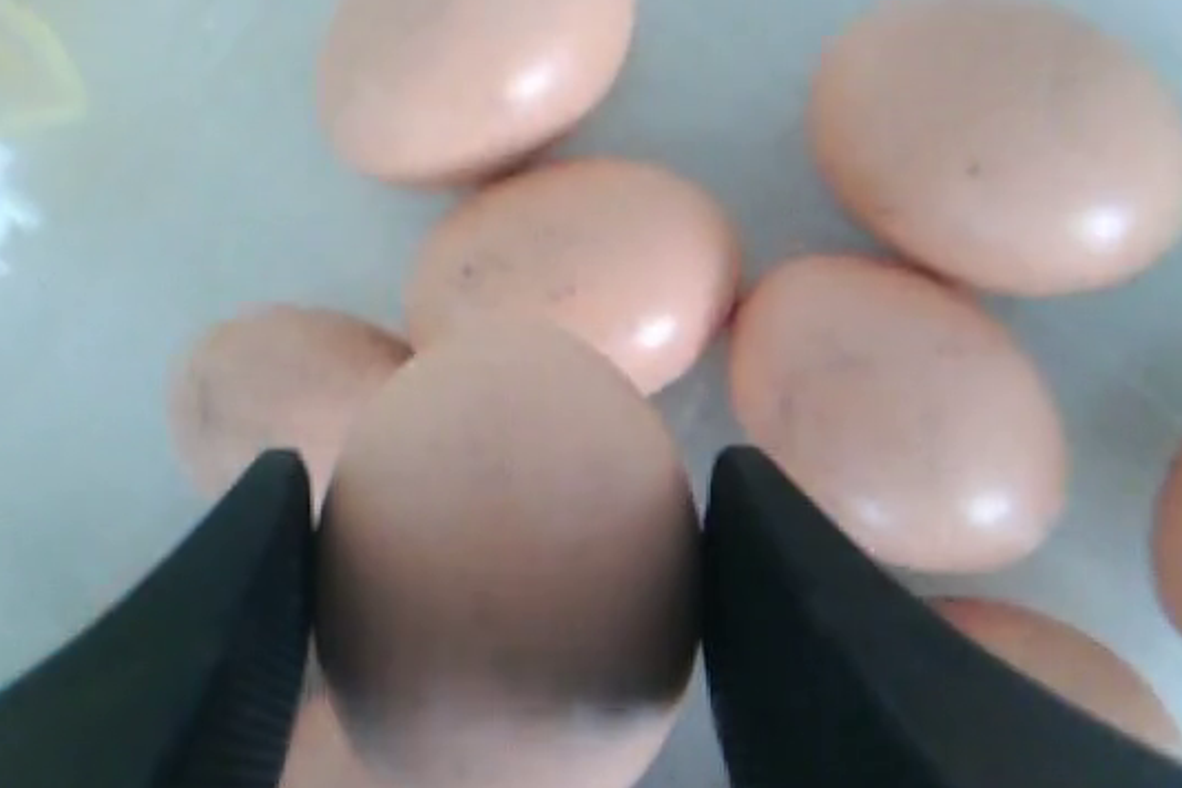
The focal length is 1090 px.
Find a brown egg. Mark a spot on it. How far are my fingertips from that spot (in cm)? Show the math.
Where the fingertips would meet: pixel (512, 529), depth ≈ 12.0 cm
Brown egg: pixel (994, 138), depth ≈ 16.4 cm
Forward = object depth − fingertip depth = 16.4 − 12.0 = 4.4 cm
Right of the fingertips ≈ 7.2 cm
Down from the fingertips ≈ -4.7 cm
Total distance = √(forward² + right² + down²) = √(4.4² + 7.2² + (-4.7)²) = 9.7 cm
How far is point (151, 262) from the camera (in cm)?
24.4
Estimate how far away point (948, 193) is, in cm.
16.6
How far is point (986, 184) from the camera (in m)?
0.165
